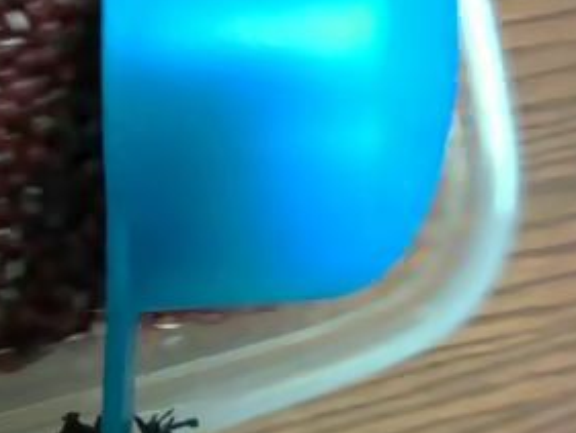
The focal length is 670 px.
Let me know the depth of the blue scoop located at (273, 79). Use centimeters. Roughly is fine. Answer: roughly 9 cm
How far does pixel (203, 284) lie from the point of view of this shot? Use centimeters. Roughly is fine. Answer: roughly 10 cm
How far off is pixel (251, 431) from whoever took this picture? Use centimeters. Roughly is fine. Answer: roughly 20 cm
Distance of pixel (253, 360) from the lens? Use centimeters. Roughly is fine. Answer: roughly 20 cm
